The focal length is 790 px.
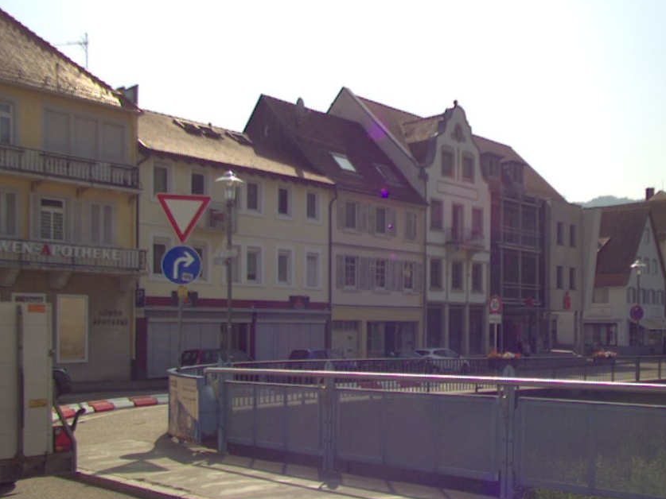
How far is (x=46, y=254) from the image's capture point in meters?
28.2

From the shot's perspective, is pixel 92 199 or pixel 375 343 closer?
pixel 92 199

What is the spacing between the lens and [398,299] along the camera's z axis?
145 ft

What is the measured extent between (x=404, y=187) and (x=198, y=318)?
1724cm

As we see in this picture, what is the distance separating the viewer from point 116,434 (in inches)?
473

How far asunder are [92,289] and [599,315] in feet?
160

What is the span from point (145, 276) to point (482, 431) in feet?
84.6

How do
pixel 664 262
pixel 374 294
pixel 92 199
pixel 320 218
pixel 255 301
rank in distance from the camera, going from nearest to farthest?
1. pixel 92 199
2. pixel 255 301
3. pixel 320 218
4. pixel 374 294
5. pixel 664 262

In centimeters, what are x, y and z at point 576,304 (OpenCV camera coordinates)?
(1876, 412, 5965)

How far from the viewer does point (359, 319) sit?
41.9m

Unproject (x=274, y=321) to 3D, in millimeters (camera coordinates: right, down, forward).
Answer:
(-2669, 3275, 37291)

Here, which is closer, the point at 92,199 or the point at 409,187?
the point at 92,199

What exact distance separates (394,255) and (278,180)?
9459 mm

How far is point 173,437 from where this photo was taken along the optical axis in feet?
37.1

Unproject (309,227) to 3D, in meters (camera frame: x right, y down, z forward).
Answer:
(-1.07, -1.01, 39.72)

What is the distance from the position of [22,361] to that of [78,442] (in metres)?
0.85

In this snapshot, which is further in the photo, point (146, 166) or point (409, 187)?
point (409, 187)

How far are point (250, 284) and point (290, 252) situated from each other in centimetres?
276

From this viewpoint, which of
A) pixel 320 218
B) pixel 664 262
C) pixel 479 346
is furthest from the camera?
pixel 664 262

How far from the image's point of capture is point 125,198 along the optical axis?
32.1 m

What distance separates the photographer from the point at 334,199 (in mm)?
41035

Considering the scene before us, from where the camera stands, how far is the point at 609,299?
66914 mm

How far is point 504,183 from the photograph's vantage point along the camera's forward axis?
56399 mm
